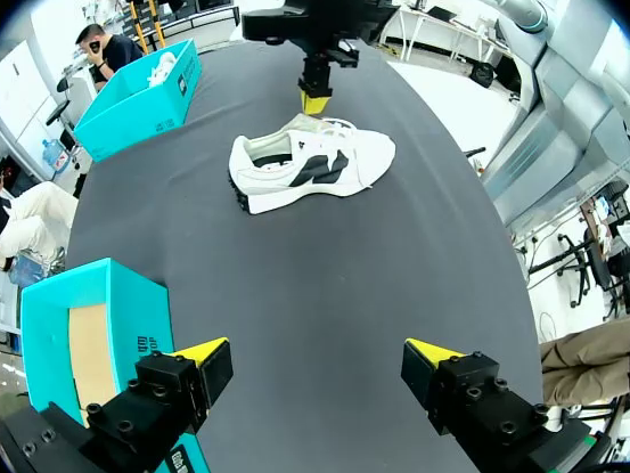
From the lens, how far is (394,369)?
0.290 meters

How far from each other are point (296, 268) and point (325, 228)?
78 mm

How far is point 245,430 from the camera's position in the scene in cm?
24.3

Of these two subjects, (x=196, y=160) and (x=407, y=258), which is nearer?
(x=407, y=258)

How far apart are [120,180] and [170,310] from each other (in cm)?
35.1

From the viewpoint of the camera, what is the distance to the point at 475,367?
0.061m

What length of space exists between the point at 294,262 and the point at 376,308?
0.450 ft

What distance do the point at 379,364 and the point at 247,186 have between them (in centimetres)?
31.6

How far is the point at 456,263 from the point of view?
361 mm

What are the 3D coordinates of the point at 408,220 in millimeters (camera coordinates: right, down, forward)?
(160, -29, 391)

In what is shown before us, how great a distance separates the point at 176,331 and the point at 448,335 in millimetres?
418

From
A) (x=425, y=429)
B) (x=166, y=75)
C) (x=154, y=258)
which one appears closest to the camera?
(x=425, y=429)

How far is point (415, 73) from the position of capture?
6.940 feet

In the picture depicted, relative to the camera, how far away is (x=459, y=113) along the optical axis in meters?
1.823

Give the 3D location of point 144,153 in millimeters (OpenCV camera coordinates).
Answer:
(-407, -206, 445)

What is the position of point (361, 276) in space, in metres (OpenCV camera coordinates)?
(0.069, 0.058, 0.347)

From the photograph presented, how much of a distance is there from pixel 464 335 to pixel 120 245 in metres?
0.631

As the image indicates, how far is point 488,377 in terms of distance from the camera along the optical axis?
57 mm

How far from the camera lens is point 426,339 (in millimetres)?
309

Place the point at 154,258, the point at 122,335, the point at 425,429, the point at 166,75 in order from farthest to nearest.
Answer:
the point at 166,75, the point at 154,258, the point at 425,429, the point at 122,335

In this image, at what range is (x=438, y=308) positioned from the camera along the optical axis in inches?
12.95

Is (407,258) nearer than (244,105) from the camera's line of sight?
Yes

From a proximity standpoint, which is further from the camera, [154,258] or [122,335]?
[154,258]
